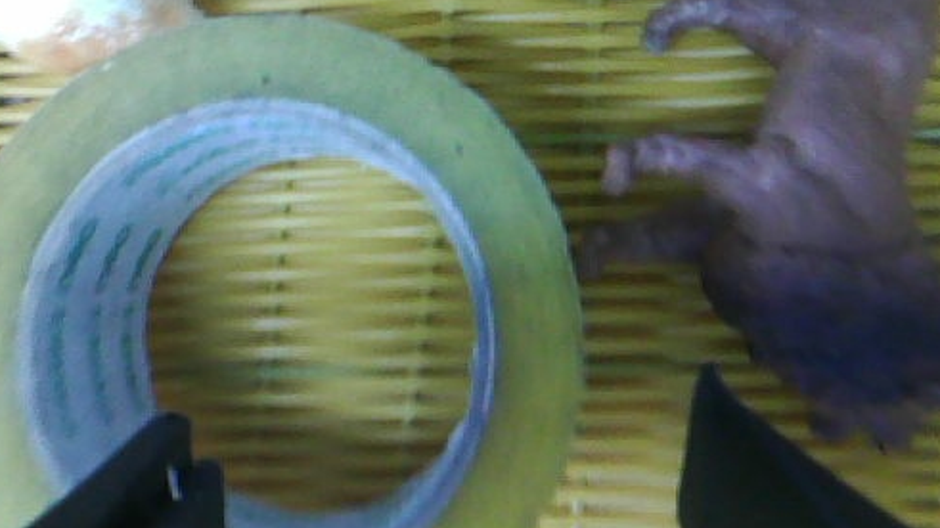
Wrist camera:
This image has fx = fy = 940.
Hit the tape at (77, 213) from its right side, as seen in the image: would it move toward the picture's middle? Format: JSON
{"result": "no"}
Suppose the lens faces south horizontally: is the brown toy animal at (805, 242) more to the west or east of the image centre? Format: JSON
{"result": "west"}
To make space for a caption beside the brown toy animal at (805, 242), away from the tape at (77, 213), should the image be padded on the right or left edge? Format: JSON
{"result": "right"}
